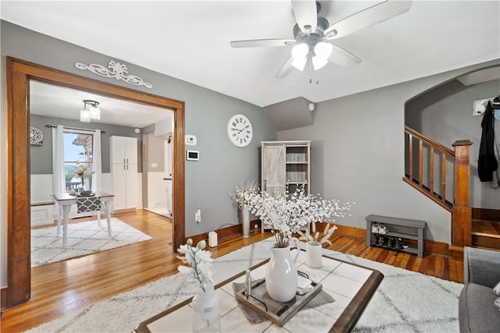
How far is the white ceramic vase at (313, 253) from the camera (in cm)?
156.0
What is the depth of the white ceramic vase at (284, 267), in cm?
113.1
